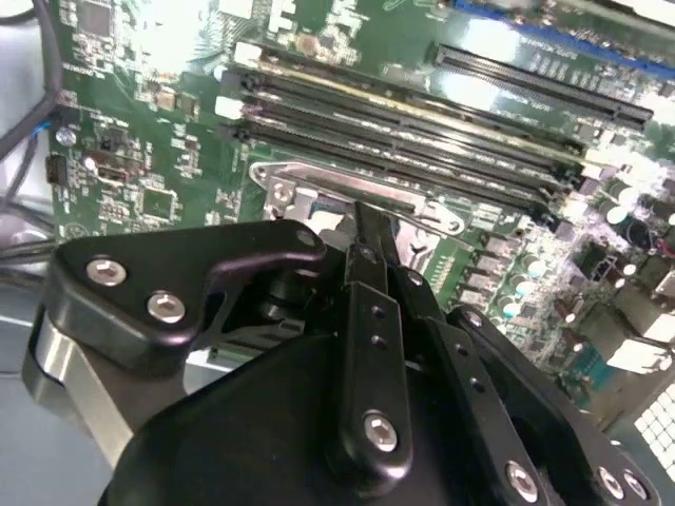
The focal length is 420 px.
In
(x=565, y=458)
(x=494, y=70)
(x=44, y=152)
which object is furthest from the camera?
(x=44, y=152)

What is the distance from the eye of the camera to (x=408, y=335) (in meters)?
0.11

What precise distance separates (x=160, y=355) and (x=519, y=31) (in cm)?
17.1

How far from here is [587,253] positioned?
20.7 cm

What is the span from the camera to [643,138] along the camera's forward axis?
17.9 centimetres

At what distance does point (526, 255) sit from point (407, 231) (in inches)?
2.51

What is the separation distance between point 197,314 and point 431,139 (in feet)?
0.46

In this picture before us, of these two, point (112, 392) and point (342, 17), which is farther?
point (342, 17)

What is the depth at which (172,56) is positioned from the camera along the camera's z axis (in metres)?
0.17

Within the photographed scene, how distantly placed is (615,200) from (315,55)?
5.89 inches

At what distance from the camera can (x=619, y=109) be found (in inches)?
6.46

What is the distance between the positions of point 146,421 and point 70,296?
23 mm

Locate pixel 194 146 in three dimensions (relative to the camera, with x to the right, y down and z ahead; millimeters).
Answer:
(-64, -47, 187)

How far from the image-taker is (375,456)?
58mm

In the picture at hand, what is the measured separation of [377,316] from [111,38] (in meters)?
0.16

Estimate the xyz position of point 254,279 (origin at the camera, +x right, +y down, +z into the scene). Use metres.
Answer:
(-0.020, 0.007, 0.102)

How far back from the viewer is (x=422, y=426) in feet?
0.25

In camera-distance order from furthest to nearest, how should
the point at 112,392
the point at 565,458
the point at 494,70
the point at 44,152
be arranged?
the point at 44,152
the point at 494,70
the point at 565,458
the point at 112,392

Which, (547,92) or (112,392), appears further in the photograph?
(547,92)

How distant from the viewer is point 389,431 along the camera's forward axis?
0.209ft

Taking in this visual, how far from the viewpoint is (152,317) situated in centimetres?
6.6

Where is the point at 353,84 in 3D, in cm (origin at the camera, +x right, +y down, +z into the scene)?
(0.7, -6.8, 17.1)
